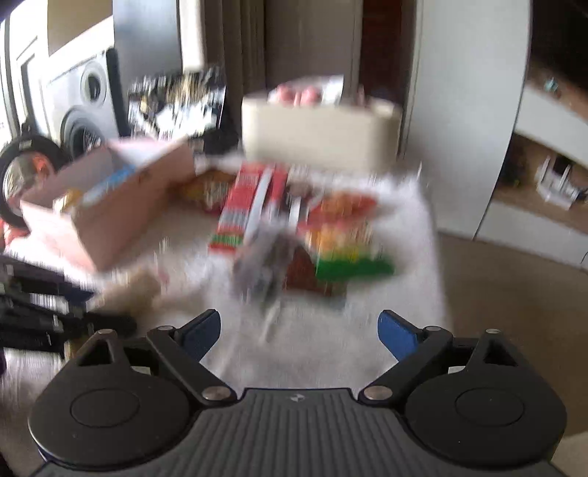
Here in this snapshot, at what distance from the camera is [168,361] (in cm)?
6.6

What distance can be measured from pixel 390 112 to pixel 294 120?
150mm

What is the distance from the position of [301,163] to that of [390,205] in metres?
0.144

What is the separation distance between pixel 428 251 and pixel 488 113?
89.8 centimetres

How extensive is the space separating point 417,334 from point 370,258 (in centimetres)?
14.1

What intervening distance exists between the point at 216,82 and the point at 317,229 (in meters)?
0.313

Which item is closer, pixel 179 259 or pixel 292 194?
pixel 179 259

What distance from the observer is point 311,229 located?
255mm

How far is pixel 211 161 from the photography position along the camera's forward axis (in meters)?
0.417

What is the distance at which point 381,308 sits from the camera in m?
0.209

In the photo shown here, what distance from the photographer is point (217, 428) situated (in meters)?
0.045

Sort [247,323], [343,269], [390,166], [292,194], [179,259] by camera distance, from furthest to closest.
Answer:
[390,166], [292,194], [179,259], [343,269], [247,323]

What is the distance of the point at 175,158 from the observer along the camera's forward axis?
304 mm

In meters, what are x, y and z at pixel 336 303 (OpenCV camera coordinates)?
(0.031, 0.045, 0.212)

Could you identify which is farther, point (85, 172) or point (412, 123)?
point (412, 123)

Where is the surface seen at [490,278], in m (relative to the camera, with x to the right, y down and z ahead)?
(0.802, 0.130, 0.924)

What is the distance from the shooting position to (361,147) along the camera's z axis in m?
0.341

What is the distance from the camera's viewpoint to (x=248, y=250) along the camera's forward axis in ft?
0.781

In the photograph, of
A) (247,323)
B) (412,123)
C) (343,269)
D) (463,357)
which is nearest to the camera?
(463,357)

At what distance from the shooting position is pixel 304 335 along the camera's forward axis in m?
0.189

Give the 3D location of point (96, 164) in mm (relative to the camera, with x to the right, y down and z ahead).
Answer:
(-332, -138, 349)

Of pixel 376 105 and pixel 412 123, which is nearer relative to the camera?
pixel 376 105

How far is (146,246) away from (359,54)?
89.1 cm
